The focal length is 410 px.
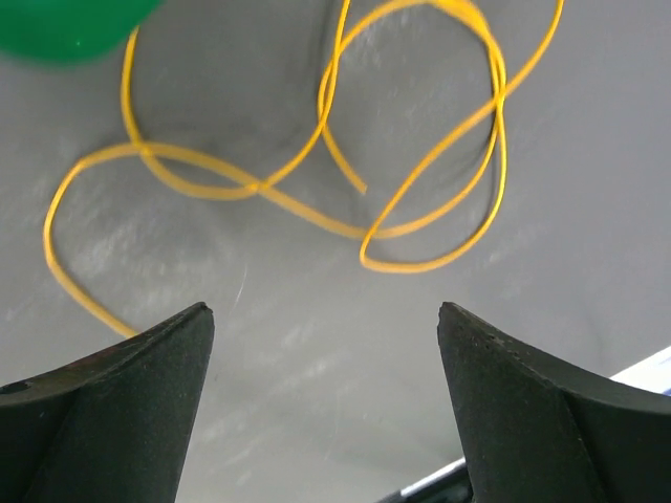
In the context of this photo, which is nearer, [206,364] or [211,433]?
[206,364]

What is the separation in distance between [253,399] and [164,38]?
0.18m

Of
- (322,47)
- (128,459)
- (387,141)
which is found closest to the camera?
(128,459)

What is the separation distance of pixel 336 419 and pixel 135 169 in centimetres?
18.8

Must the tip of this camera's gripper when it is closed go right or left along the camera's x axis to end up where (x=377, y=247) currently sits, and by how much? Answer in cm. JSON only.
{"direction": "right", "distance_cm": 2.3}

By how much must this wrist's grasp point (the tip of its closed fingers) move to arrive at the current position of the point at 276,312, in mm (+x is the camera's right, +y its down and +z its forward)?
(-24, 7, 46)

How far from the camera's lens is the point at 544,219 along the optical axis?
7.67 inches

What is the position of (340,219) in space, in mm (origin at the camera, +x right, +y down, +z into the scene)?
(2, -15, 172)

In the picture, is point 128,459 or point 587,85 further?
point 587,85

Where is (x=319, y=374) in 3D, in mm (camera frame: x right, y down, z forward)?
(-9, 66, 227)

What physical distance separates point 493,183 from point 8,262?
19.6cm

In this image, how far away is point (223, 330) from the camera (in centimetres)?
19.4

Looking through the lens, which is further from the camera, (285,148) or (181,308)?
(181,308)

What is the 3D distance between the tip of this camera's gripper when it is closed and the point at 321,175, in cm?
5.2

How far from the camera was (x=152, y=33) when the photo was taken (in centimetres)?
12.1

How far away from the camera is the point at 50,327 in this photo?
0.17m

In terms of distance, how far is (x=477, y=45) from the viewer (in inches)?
5.60

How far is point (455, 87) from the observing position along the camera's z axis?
5.88 inches

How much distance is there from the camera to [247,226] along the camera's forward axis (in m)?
0.17

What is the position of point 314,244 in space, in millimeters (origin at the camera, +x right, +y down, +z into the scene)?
(-9, -4, 177)

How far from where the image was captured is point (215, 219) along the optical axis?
0.16 m

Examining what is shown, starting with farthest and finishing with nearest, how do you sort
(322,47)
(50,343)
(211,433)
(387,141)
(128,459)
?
1. (211,433)
2. (50,343)
3. (387,141)
4. (322,47)
5. (128,459)

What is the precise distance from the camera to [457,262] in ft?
0.65

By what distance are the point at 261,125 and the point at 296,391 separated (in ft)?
0.49

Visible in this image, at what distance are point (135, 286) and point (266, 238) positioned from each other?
59mm

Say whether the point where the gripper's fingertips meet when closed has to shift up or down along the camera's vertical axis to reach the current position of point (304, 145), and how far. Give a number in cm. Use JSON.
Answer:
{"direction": "up", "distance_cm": 6.0}

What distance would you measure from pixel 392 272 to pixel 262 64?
0.11 metres
